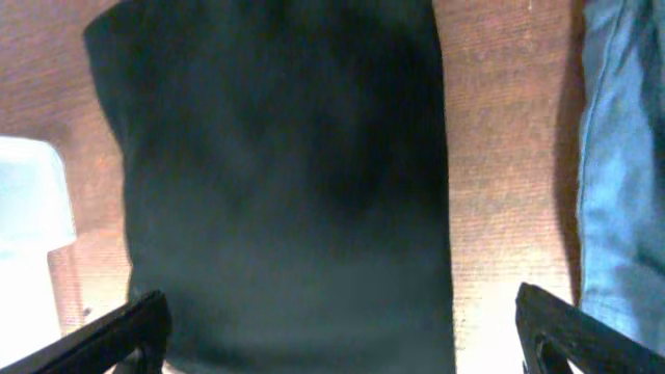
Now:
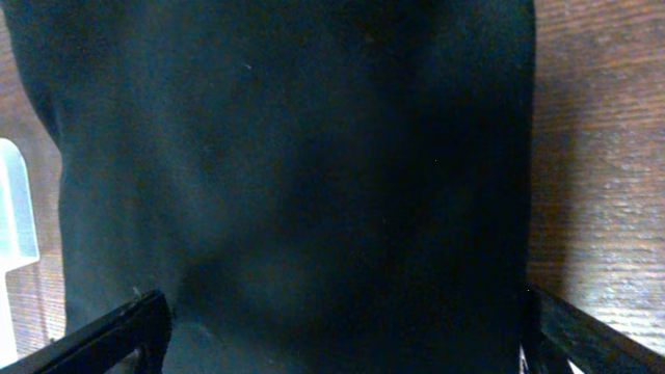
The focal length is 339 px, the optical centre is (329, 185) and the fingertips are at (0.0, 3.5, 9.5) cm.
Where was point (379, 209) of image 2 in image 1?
[359, 165]
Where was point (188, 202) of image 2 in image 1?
[235, 171]
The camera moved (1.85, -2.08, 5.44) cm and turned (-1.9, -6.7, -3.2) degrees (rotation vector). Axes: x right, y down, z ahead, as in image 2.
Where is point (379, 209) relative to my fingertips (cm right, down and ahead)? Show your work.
Same point in image 1: (359, 165)
Lens distortion: small
With the camera's turn undone = (359, 165) rotated by (1.9, 6.7, 3.2) degrees = (401, 156)
Parallax in y = 156 - 209 = -53 px
Pixels from centre = 156 - 185 = -29 px
Depth = (focal length * move down - pixels from centre * move ahead) / parallax = (339 * (-2.08) - (-29) * 5.44) / (-53) = (-705.12 - (-157.76)) / (-53) = -547.36 / (-53) = 10.3 cm
Right of the camera = (x - centre x) * depth / focal length = (379 - 329) * 10.3 / 339 = 1.5 cm
Down from the camera = (y - centre y) * depth / focal length = (209 - 185) * 10.3 / 339 = 0.7 cm
From the fingertips = (right, down, depth) - fingertips = (1.5, 0.7, 10.3) - (0.0, 3.5, 9.5) = (1.5, -2.8, 0.8) cm
Between the fingers? no
